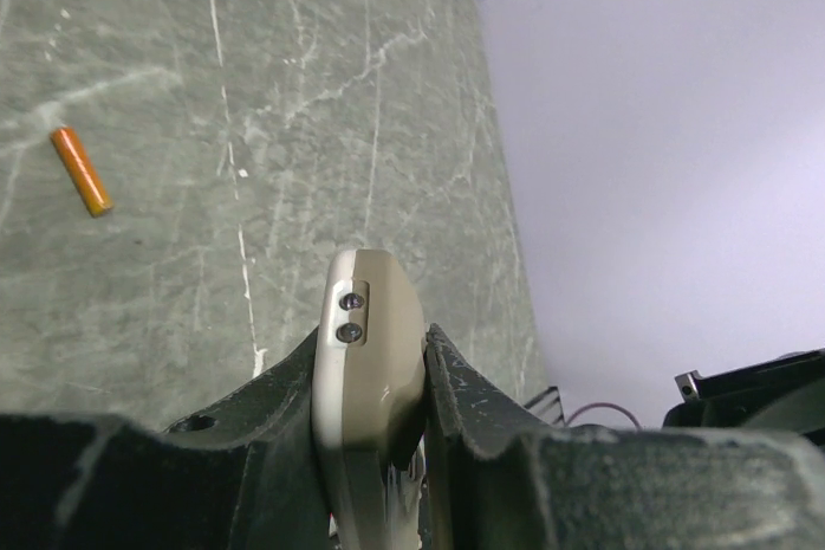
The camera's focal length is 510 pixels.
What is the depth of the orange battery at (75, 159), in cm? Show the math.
Physical span ≈ 4.4 cm
Edge pixels: (59, 128), (103, 213)
Span in pixels = √((103 - 59)² + (213 - 128)²) = 96 px
Depth = focal length × physical span / span in pixels = 510 × 4.4 / 96 = 23.4 cm
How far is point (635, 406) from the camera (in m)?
0.79
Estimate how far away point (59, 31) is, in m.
0.26
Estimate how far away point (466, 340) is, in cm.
60.0
